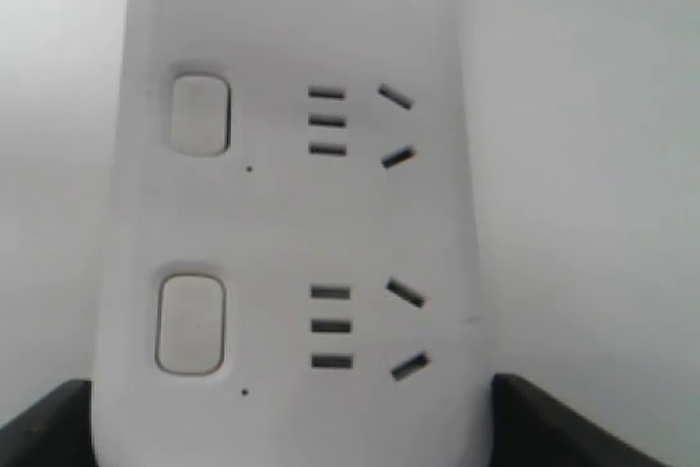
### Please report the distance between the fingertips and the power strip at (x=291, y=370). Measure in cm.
2.0 cm

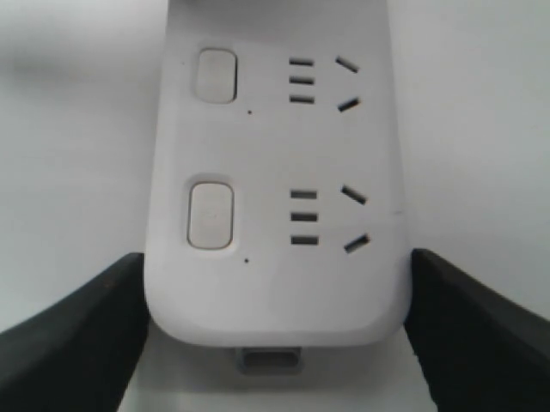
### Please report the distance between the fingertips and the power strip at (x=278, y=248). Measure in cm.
2.0 cm

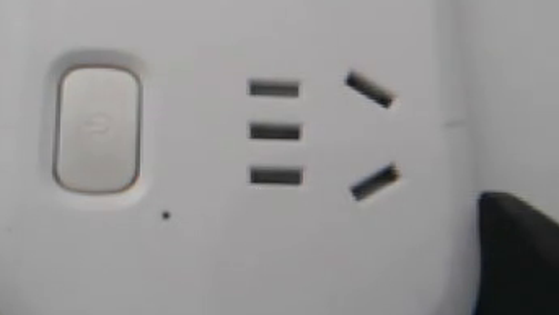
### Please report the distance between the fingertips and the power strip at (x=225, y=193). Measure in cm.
2.0 cm

